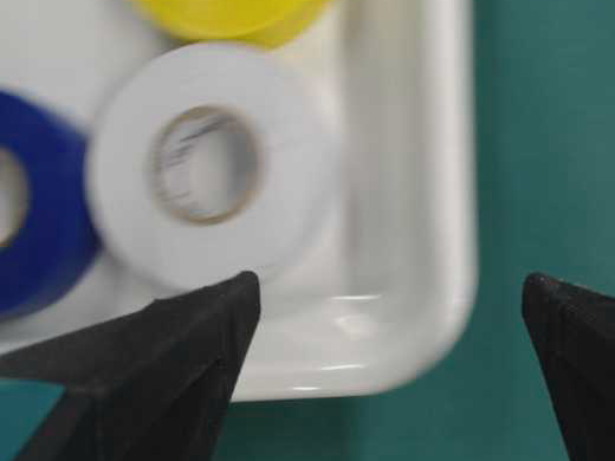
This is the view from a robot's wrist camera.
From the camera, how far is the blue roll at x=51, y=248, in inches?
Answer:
9.2 inches.
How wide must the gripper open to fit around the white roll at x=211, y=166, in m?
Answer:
0.074 metres.
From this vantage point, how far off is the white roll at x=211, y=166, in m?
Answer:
0.244 metres.
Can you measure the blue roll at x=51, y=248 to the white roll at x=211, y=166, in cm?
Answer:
5.6 centimetres.
